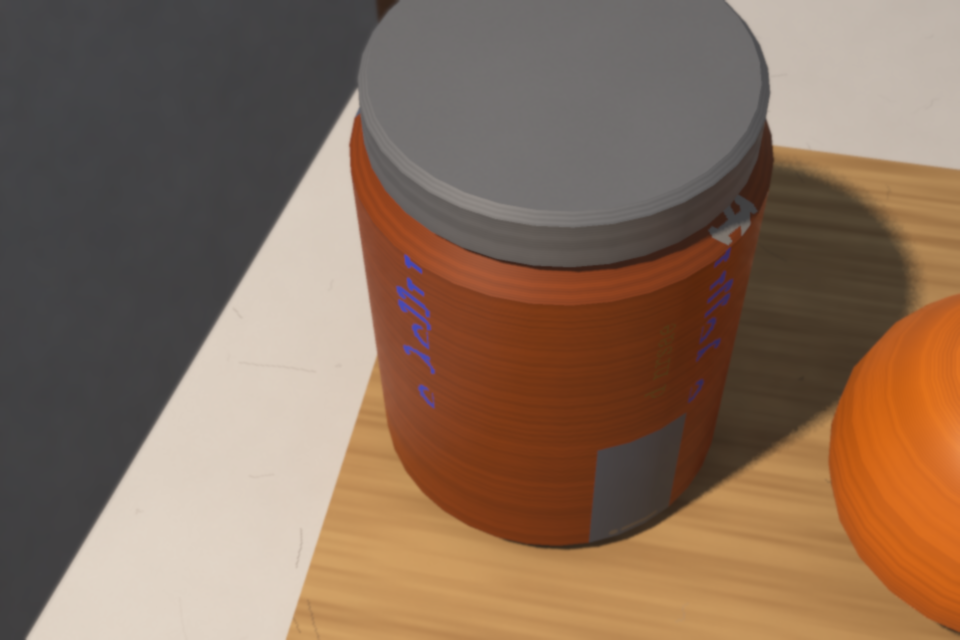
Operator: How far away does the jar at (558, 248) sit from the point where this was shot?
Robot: 23 cm
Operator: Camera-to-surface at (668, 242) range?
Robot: 24 cm
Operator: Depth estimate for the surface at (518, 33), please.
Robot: 26 cm
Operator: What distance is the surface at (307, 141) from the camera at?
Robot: 84 cm
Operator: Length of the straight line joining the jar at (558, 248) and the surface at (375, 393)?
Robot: 13 cm
